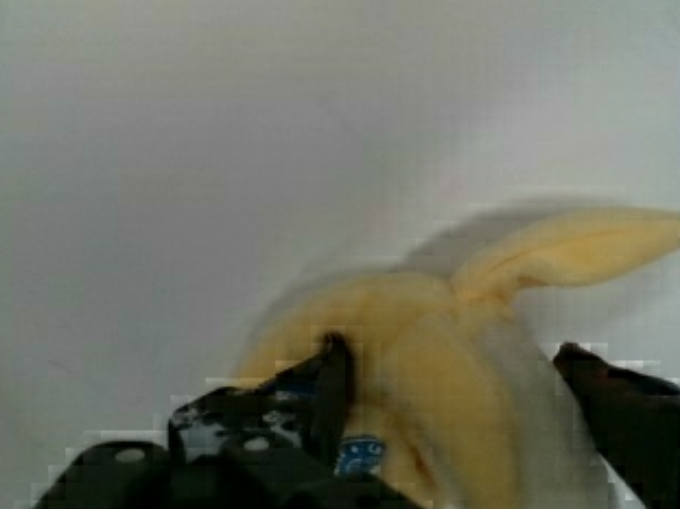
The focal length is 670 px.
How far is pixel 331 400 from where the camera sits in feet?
0.449

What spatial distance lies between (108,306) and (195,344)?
0.97 inches

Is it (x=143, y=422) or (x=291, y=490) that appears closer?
(x=291, y=490)

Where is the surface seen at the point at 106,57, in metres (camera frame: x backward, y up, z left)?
(-0.171, 0.050, 0.060)

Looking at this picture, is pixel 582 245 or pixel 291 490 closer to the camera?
pixel 291 490

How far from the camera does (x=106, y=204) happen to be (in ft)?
0.564

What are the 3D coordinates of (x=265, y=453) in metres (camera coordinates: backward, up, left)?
(-0.103, -0.030, 0.011)

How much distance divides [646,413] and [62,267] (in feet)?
0.457

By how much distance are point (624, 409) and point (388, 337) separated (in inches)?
2.11

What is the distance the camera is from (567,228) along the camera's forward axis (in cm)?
16.8

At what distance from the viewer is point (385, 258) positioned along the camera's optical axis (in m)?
0.177

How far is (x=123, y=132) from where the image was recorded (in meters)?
0.171

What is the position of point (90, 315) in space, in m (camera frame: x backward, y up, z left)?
(-0.175, -0.016, 0.065)

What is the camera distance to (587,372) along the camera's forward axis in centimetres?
15.8

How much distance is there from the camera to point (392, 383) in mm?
162

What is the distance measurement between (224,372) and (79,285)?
0.044 m

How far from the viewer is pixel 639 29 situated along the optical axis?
17.2 centimetres

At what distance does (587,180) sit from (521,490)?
0.078 meters

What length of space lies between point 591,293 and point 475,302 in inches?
1.28

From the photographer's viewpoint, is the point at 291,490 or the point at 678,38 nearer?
the point at 291,490

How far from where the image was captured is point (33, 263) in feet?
0.566
